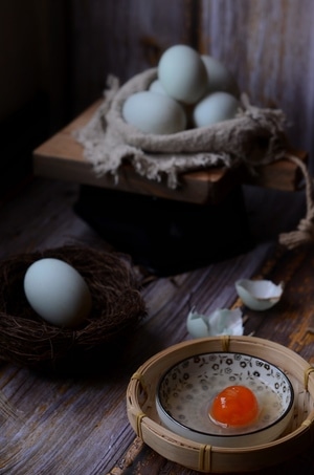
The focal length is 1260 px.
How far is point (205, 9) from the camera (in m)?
1.262
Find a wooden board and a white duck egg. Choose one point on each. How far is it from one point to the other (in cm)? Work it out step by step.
Wooden board: pixel (130, 180), depth ~ 109.5 cm
White duck egg: pixel (58, 293), depth ~ 97.3 cm
Gap across the image ~ 10.6 cm
Depth gap = 109.5 - 97.3 = 12.2 cm
Distance = sqrt(gap across the image**2 + depth gap**2) = sqrt(10.6**2 + 12.2**2) = 16.2 cm
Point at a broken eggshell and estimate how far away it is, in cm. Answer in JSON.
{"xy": [215, 323], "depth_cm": 102.5}
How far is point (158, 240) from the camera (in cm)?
111.4
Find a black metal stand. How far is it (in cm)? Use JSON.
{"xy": [166, 228], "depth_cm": 111.4}
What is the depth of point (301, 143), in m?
1.290
